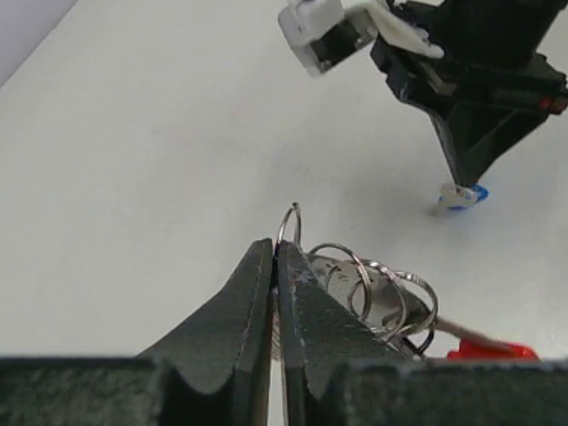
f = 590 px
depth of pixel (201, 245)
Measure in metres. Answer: About 0.498 metres from the camera.
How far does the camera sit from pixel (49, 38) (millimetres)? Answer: 731 millimetres from the camera.
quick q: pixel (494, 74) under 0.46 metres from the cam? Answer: yes
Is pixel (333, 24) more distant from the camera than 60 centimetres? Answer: no
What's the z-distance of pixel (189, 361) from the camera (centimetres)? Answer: Maybe 7.7 centimetres.
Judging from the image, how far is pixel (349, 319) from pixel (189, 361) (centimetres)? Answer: Somewhere around 3.0 centimetres.
